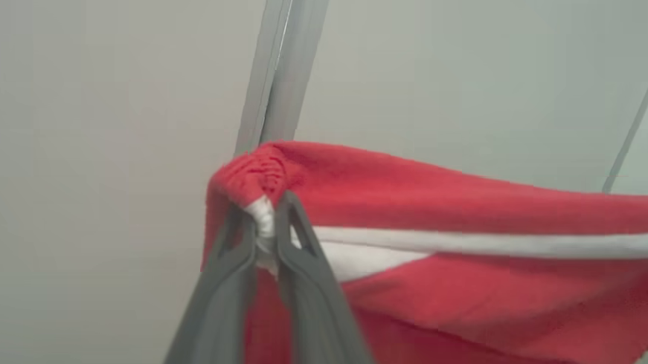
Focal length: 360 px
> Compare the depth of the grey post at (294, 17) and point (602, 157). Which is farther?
Point (602, 157) sits farther back.
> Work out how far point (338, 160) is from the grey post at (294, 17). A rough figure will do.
Estimated: 31 centimeters.
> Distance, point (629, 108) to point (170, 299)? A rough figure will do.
approx 96 centimeters
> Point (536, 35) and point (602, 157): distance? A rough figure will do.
38 centimeters
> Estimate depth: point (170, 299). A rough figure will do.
Point (170, 299) sits about 42 centimeters away.
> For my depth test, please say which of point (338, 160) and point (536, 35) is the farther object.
Point (536, 35) is further away.
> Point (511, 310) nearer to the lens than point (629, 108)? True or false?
True
